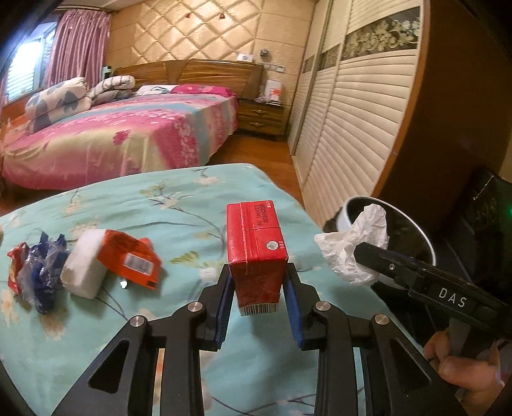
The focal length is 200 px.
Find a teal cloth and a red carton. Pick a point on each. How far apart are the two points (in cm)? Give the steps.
Teal cloth: at (260, 374), depth ≈ 13.1 cm
Red carton: at (256, 250), depth ≈ 9.9 cm
Offset across the image ≈ 11.2 cm
Depth offset = 13.1 - 9.9 = 3.2 cm
Total distance = sqrt(offset across the image^2 + depth offset^2) = sqrt(11.2^2 + 3.2^2) = 11.6 cm
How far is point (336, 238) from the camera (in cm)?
18.7
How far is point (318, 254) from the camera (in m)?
0.250
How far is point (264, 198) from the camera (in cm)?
32.9
